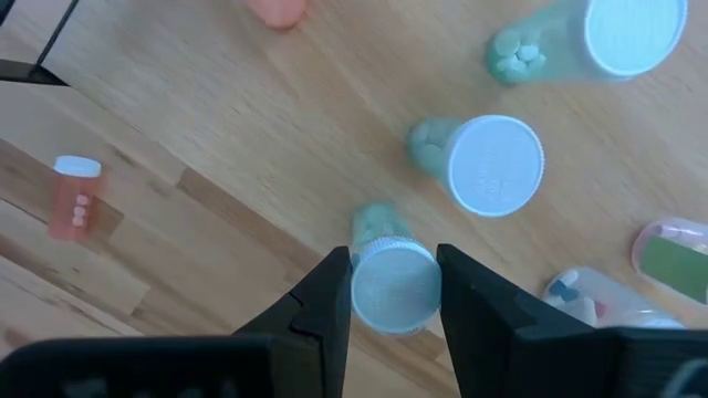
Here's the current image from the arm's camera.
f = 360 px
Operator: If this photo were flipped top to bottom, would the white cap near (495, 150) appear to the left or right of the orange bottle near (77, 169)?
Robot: Right.
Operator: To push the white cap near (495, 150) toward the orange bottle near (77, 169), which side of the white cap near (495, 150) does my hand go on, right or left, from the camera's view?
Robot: Right.
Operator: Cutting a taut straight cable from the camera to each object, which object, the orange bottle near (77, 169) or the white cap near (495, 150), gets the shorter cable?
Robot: The white cap.
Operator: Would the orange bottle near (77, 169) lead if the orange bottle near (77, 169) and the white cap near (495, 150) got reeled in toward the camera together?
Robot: No.
